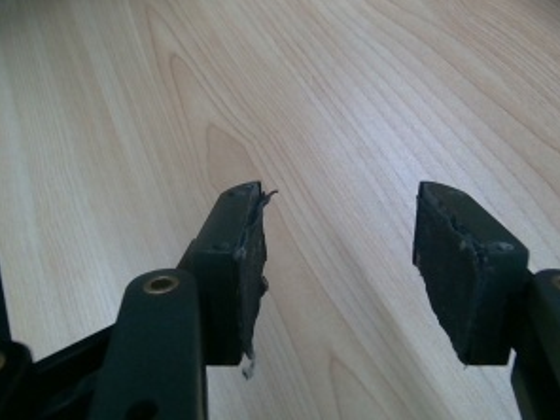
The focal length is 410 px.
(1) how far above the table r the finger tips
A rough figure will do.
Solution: 6 cm.
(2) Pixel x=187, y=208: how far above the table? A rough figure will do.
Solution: 0 cm.
